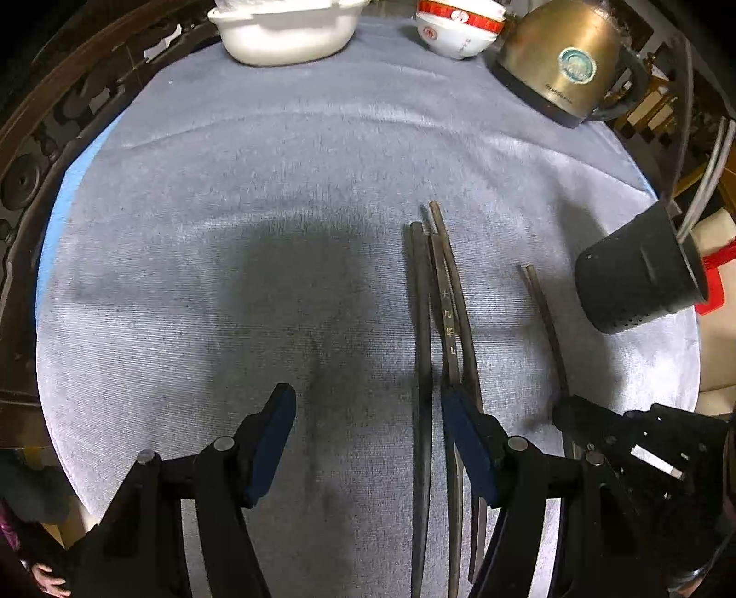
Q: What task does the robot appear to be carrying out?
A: The robot appears to be handling chopsticks, possibly to gather them into a container.
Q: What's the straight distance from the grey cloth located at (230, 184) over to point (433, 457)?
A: around 8.1 inches
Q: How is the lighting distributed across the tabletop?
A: The lighting is uneven, with soft shadows darkening parts of the tabletop.
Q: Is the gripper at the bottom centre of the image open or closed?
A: The gripper is open, with its two fingers spread apart.
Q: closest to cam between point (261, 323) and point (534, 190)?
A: point (261, 323)
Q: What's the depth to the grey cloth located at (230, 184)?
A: around 6.2 inches
